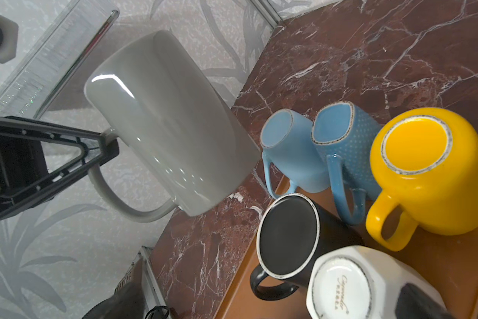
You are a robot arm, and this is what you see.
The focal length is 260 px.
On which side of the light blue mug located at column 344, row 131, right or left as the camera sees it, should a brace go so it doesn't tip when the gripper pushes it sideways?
Right.
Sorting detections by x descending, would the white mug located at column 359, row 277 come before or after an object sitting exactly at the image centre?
Before.
